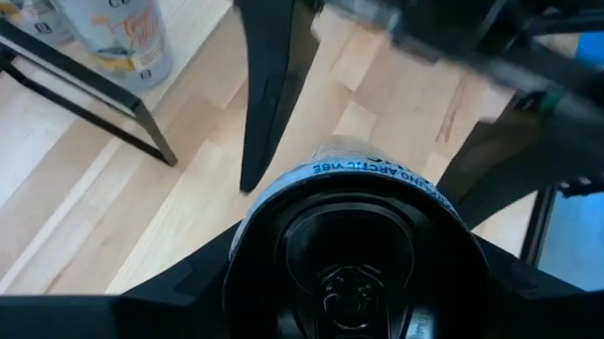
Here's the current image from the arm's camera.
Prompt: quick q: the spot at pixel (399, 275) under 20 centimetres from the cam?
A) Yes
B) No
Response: A

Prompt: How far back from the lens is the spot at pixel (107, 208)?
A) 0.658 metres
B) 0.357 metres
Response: B

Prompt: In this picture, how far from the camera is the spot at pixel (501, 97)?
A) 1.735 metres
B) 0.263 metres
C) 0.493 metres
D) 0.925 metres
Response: C

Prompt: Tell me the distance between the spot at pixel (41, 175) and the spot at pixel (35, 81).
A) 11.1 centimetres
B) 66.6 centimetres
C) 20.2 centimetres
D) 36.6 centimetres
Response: A

